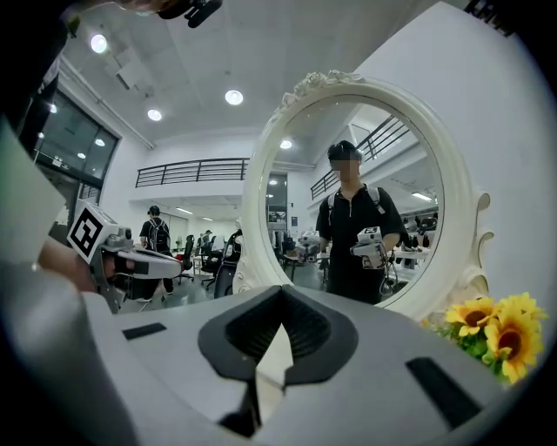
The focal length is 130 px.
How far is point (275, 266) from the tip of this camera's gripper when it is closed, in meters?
0.263

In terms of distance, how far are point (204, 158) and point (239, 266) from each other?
4763mm

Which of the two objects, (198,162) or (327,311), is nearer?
(327,311)

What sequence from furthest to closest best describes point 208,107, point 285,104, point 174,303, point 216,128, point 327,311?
point 216,128
point 208,107
point 174,303
point 285,104
point 327,311

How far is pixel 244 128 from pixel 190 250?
414.8cm

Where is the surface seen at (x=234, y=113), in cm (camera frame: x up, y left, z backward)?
(344.9, 153.3, -338.7)

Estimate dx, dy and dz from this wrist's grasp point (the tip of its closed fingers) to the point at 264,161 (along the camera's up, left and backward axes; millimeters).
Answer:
(254, 55, -310)

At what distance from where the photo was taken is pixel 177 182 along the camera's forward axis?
3547mm

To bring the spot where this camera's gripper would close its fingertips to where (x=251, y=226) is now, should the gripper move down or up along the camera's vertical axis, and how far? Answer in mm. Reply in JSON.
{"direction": "up", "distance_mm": 40}

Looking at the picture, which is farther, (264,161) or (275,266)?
(264,161)

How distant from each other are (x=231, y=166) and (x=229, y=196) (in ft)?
3.292

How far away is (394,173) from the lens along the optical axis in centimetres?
220.8

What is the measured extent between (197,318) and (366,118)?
5081 mm

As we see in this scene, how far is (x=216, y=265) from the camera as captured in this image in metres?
2.754

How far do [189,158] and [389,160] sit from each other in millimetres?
5741

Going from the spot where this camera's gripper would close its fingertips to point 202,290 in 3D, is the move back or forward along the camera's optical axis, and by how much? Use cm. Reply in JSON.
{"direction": "forward", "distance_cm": 225.7}

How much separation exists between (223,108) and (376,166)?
4.688m

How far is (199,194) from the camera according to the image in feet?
11.866

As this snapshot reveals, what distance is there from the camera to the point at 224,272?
1161 mm

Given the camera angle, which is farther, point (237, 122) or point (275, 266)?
point (237, 122)

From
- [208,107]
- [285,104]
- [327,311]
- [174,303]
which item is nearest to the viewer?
[327,311]

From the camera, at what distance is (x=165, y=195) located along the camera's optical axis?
343.7 centimetres

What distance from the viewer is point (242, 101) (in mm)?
3082

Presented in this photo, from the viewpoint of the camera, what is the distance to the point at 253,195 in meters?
0.410

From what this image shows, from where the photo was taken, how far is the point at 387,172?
7.549 feet

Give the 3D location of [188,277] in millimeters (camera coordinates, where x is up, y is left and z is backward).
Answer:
(-1443, 2429, -2835)

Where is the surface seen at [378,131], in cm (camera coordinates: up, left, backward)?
(238.3, -251.6, -261.2)
